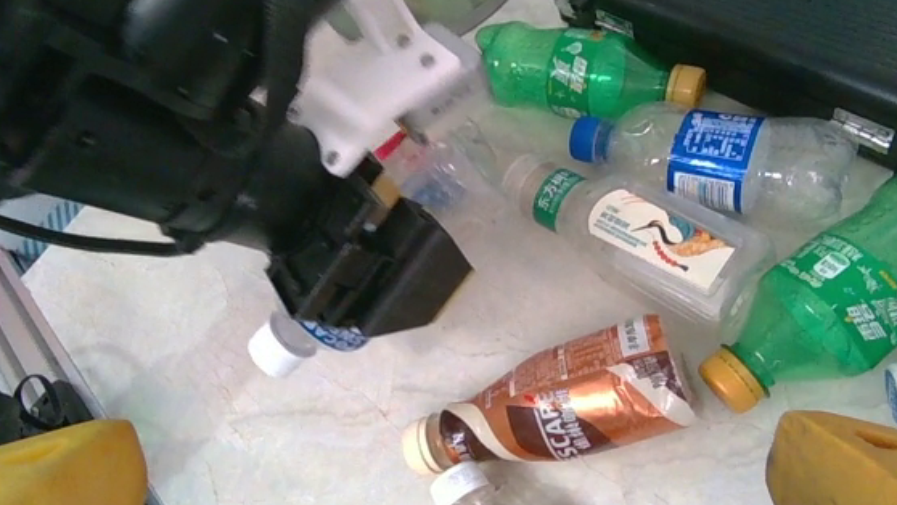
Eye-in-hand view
Question: When swapping the crushed green bottle at (854,283) and the brown bottle at (573,401), which object travels toward the right of the frame: the brown bottle at (573,401) or the crushed green bottle at (854,283)?
Answer: The brown bottle

Question: If the crushed green bottle at (854,283) were in the middle of the frame, which direction, left or right, would the camera turn to put the white-label bottle at (645,227) there instead?
Answer: Left

Question: From the camera's perspective, is 'to the left of the brown bottle at (573,401)' a wrong description of where the blue-label bottle at (725,158) is?
Answer: Yes

Question: Which vertical edge of the frame is the closest one to the white-label bottle at (645,227), right or left?
Answer: Right

